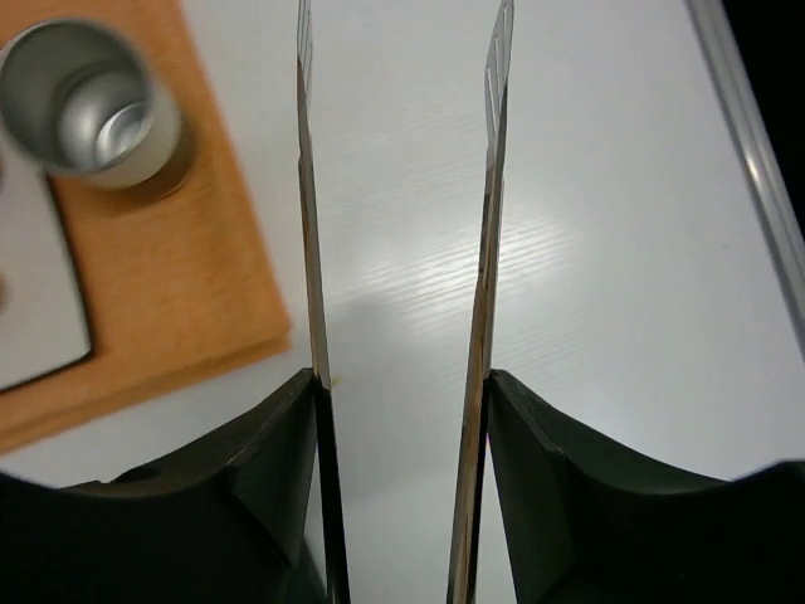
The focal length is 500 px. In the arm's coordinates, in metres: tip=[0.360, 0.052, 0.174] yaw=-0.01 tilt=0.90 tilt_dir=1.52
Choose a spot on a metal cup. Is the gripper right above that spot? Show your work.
Metal cup: pixel (84, 110)
Where the gripper would land: (391, 350)
Offset right in the image ≈ -0.175 m
Offset up in the image ≈ 0.142 m
Image right, in the arm's axes = (cos(yaw), sin(yaw)) = (cos(-0.01), sin(-0.01)) = (1.000, -0.010)
Image up, in the arm's axes = (-sin(yaw), cos(yaw)) = (0.010, 1.000)
Move = offset right × image right + offset up × image up = -0.175 × (1.000, -0.010) + 0.142 × (0.010, 1.000) = (-0.174, 0.144) m
Goal = tip + move = (0.360, 0.052) + (-0.174, 0.144) = (0.186, 0.196) m
Distance to move = √((-0.174)² + 0.144²) = 0.226 m
Lined up (within 0.02 m)? 0.226 ≥ 0.02, so no
